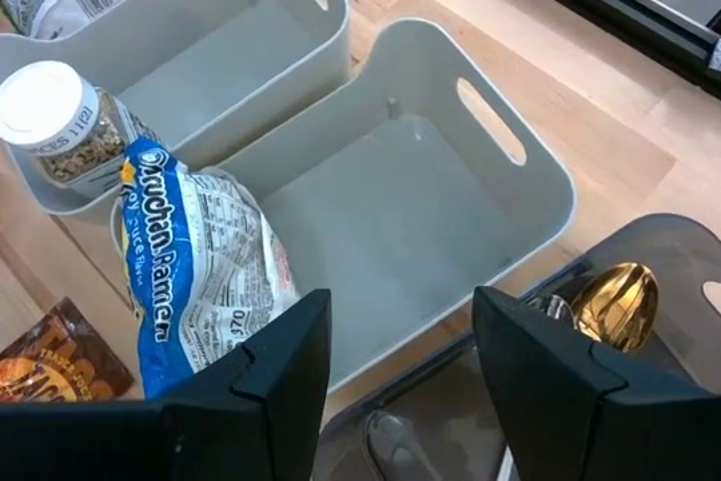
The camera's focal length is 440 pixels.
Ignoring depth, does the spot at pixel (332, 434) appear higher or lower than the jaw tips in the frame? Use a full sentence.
In the frame, the spot at pixel (332, 434) appears lower than the jaw tips.
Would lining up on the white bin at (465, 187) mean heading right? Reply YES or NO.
YES
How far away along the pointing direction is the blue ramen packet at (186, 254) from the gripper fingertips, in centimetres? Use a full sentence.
Projected onto the approach axis, the distance from the fingertips to the blue ramen packet at (186, 254) comes to 5.8 cm.
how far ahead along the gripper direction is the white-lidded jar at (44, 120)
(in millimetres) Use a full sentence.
In the gripper's forward direction, the gap from the tips to the white-lidded jar at (44, 120) measures 103 mm.
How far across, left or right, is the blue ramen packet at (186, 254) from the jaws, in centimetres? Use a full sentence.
Taken left-right from the claw, the blue ramen packet at (186, 254) is located 8.1 cm left.
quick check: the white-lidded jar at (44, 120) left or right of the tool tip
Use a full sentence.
To reach the white-lidded jar at (44, 120), the hand has to go left.
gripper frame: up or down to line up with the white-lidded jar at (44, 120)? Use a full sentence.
To aim directly at the white-lidded jar at (44, 120), the end effector must shift, in its own frame, up.
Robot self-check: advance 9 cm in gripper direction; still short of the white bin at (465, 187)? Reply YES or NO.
YES
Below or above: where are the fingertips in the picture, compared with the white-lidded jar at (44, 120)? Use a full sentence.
The fingertips appear below the white-lidded jar at (44, 120) in the picture.
